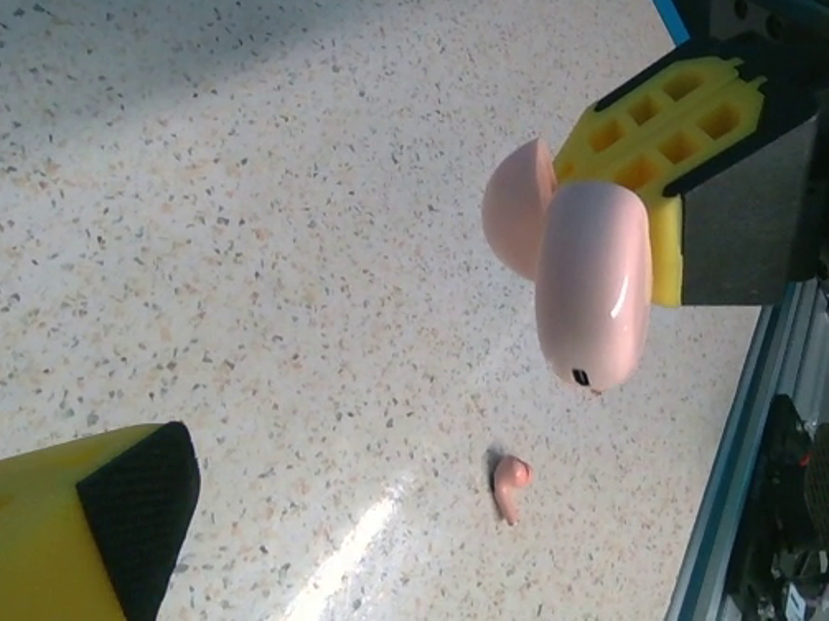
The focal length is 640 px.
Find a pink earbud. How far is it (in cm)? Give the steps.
Location: (513, 473)
Edge pixels: (500, 511), (518, 459)
Size in pixels = √((518 - 500)² + (511 - 459)²) = 55 px
Real size ≈ 2.6 cm
Distance = focal length · real size / size in pixels = 640 · 2.6 / 55 = 30.3 cm
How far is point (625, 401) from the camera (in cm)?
41.5
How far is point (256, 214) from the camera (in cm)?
26.5
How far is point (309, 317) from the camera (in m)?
0.27
